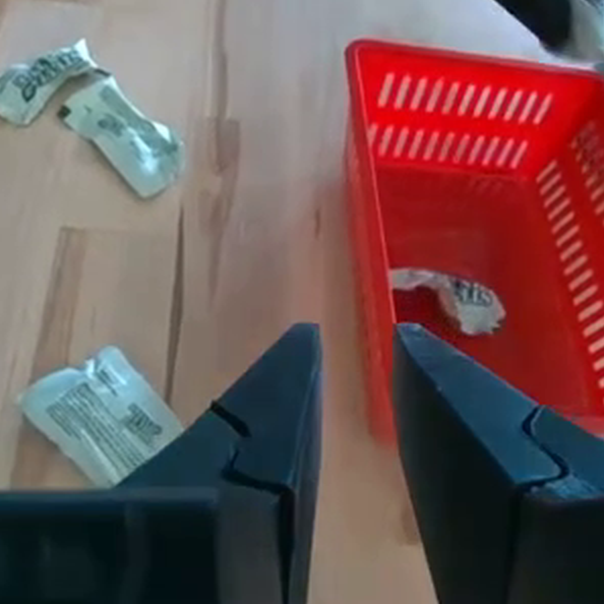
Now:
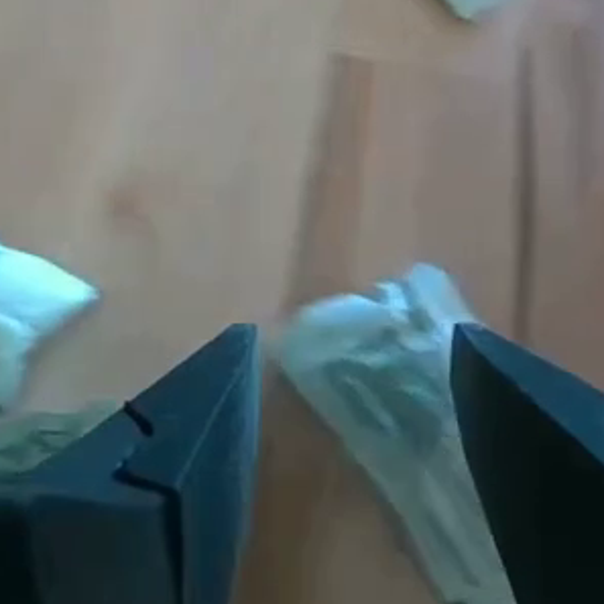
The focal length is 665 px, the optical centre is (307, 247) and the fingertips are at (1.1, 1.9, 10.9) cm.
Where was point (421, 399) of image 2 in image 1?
[102, 419]
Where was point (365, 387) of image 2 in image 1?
[70, 417]
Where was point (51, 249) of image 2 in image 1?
out of view
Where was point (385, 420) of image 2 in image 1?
[82, 433]
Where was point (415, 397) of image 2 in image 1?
[99, 418]
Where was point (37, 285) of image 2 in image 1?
out of view
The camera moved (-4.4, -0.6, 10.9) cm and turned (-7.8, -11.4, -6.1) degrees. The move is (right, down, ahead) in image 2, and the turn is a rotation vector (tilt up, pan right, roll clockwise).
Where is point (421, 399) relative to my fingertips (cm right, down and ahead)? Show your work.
Match in image 1: (102, 419)
Lens distortion: small
Without the rotation = (102, 419) rotated by (7.8, 11.4, 6.1) degrees = (232, 306)
Disparity in x = 232 - 421 = -189 px
Pixels from centre = 232 - 307 = -75 px
Depth = (focal length * move right - pixels from centre * move ahead) / disparity = (665 * (-4.4) - (-75) * 10.9) / (-189) = (-2926 - (-817.5)) / (-189) = -2108.5 / (-189) = 11.2 cm
Right of the camera = (x - centre x) * depth / focal length = (421 - 307) * 11.2 / 665 = 1.9 cm
Down from the camera = (y - centre y) * depth / focal length = (399 - 247) * 11.2 / 665 = 2.6 cm
From the fingertips = (right, down, depth) - fingertips = (1.9, 2.6, 11.2) - (1.1, 1.9, 10.9) = (0.8, 0.7, 0.3) cm
Would closing now pinch that exact spot? yes
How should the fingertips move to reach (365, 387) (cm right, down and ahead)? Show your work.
Match in image 1: (70, 417)
Lens distortion: small
Without the rotation = (70, 417) rotated by (7.8, 11.4, 6.1) degrees = (204, 300)
Disparity in x = 204 - 365 = -161 px
Pixels from centre = 204 - 307 = -103 px
Depth = (focal length * move right - pixels from centre * move ahead) / disparity = (665 * (-4.4) - (-103) * 10.9) / (-161) = (-2926 - (-1122.7)) / (-161) = -1803.3 / (-161) = 11.2 cm
Right of the camera = (x - centre x) * depth / focal length = (365 - 307) * 11.2 / 665 = 1.0 cm
Down from the camera = (y - centre y) * depth / focal length = (387 - 247) * 11.2 / 665 = 2.4 cm
From the fingertips = (right, down, depth) - fingertips = (1.0, 2.4, 11.2) - (1.1, 1.9, 10.9) = (-0.1, 0.5, 0.3) cm
Would closing now pinch that exact spot? yes
